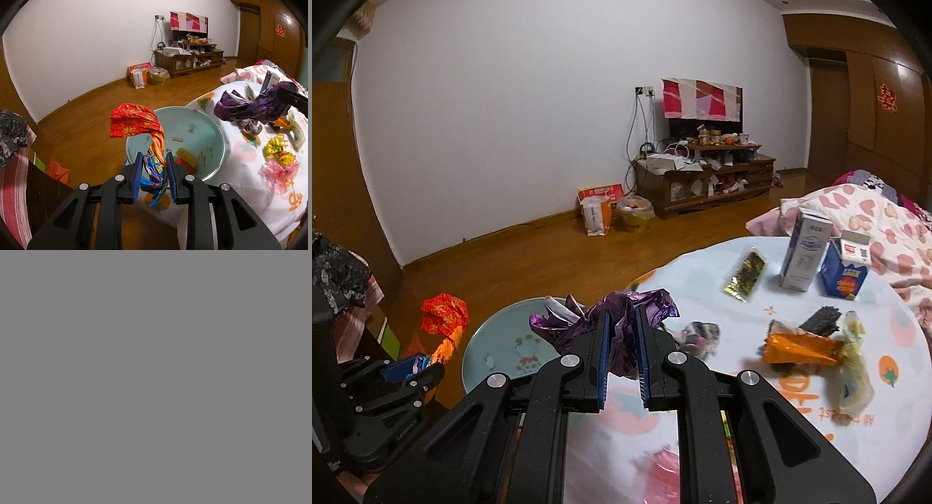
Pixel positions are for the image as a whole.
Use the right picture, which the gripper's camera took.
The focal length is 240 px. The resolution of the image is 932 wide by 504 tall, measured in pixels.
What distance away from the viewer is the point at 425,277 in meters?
1.53

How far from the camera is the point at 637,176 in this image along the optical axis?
2.04 metres

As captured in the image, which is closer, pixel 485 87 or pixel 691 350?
pixel 691 350

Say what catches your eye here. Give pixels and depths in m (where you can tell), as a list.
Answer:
- crumpled purple wrapper (622, 310): 0.117 m
- orange packet (800, 345): 0.199 m
- bed (873, 216)
- round table (816, 406)
- clear bag (854, 372)
- gold sachet (744, 275): 0.337 m

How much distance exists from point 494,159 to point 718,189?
1.93m

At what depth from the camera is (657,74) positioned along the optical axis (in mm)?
1656

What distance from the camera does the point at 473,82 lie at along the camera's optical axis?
1.20m

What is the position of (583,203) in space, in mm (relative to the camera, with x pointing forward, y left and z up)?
(1702, 254, 368)

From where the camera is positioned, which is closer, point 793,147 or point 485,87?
point 485,87

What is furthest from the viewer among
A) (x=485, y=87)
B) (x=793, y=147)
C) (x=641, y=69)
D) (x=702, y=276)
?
(x=793, y=147)

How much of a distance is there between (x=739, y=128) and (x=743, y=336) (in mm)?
2514

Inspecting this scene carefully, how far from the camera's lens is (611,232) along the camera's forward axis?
181.1cm

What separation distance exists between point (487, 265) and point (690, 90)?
2.19 metres

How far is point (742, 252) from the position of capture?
0.40 meters

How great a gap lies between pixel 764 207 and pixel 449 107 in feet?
9.49

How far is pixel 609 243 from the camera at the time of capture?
65.93 inches

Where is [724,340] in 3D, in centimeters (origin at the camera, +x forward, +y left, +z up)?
(26.9, -13.5, -10.9)

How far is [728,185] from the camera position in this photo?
2.01 m
